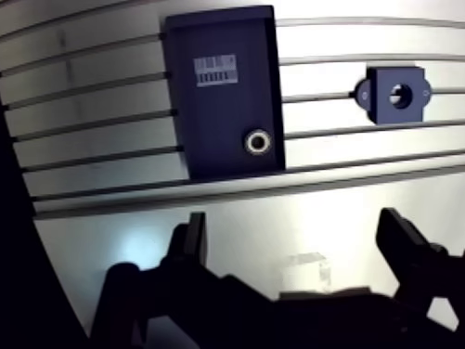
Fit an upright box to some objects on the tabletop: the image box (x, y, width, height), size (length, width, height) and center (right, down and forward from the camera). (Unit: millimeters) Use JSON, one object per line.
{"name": "dark blue bearing housing", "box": [355, 67, 77, 57], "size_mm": [115, 76, 24], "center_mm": [221, -109, 435]}

